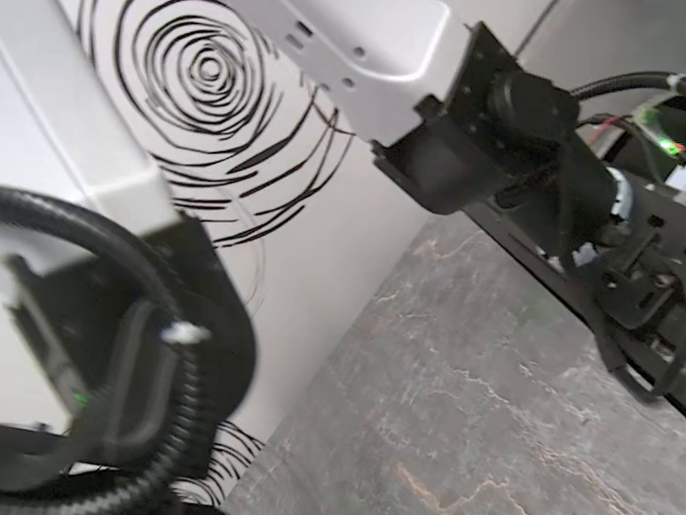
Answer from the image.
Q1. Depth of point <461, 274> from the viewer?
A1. 51.7 cm.

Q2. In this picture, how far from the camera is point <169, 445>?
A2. 18.5 cm.

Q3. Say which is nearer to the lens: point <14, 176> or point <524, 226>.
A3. Point <14, 176>.

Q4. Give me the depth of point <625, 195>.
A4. 35.9 cm.

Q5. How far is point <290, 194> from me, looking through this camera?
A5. 67.6 cm.

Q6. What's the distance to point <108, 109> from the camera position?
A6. 22.1 cm.

